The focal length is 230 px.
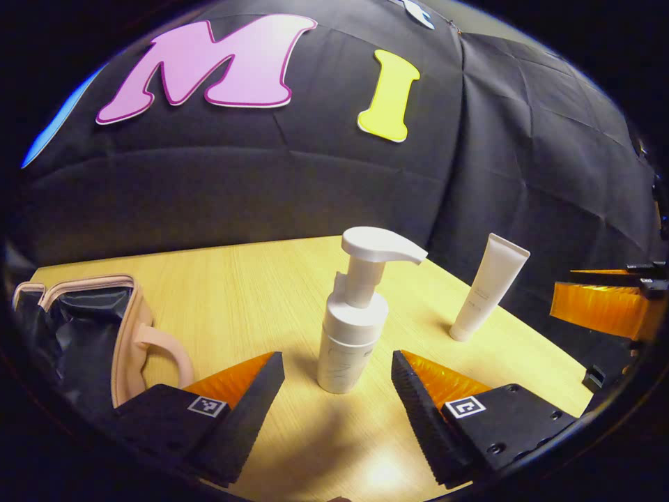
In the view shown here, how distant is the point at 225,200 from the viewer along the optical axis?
380mm

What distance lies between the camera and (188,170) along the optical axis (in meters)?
0.31

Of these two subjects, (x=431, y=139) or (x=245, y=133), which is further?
(x=431, y=139)

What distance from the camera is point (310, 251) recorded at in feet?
1.59

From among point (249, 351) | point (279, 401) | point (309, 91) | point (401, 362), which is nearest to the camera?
point (401, 362)

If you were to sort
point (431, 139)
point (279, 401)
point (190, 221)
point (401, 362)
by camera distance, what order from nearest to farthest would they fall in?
point (401, 362) < point (279, 401) < point (190, 221) < point (431, 139)

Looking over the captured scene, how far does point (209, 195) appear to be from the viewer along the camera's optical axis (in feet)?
1.18

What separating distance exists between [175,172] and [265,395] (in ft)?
1.30

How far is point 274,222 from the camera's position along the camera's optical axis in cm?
46.3

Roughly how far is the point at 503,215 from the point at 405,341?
0.53 meters

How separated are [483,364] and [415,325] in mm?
131

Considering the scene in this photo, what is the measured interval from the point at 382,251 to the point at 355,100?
1.369ft

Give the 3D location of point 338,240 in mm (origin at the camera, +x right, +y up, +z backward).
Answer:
(9, 28, -546)

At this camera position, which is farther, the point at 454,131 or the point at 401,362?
the point at 454,131

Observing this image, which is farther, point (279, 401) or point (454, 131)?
point (454, 131)

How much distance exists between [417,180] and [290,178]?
0.34m

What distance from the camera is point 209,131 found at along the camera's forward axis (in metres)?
0.28

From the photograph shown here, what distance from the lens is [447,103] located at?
1.433ft

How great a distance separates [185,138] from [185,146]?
1.6 centimetres

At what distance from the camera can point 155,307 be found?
0.24 meters

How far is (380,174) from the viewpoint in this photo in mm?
497

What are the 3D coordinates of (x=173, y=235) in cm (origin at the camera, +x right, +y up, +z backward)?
(-32.3, 3.7, -36.6)

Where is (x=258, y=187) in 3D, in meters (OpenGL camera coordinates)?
(-0.144, 0.135, -0.396)
